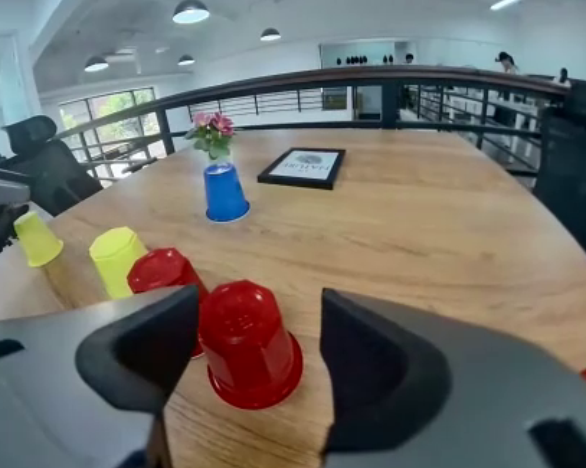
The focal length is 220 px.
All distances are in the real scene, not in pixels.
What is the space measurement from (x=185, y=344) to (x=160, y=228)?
289 millimetres

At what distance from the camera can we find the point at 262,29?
152.62 inches

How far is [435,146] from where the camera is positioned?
548 millimetres

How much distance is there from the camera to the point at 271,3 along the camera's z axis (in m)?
3.30

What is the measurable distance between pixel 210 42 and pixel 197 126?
21.357 feet

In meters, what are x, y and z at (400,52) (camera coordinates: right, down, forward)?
(2.918, -4.321, 4.053)

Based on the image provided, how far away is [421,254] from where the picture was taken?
24.7 centimetres

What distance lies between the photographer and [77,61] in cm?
222.9

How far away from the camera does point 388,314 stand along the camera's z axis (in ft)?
0.24

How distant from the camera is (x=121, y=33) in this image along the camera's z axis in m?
2.60

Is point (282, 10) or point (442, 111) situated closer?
point (442, 111)

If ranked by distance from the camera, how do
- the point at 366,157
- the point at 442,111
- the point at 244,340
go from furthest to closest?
the point at 442,111
the point at 366,157
the point at 244,340

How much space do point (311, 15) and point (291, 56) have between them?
119.2cm

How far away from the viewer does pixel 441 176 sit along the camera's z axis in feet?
1.30

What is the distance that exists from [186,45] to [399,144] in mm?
6897

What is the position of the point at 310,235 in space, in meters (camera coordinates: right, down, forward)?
(0.023, 0.002, 0.288)

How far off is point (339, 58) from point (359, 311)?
660.4cm

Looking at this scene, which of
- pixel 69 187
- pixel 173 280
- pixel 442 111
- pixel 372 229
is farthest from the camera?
pixel 442 111

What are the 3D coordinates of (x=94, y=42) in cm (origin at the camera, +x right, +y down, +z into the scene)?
(-423.3, -391.6, 229.9)

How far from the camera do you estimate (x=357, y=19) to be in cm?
348.0

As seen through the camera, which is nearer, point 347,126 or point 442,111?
point 347,126

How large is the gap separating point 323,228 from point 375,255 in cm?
7.8

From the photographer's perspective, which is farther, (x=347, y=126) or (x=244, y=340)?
(x=347, y=126)
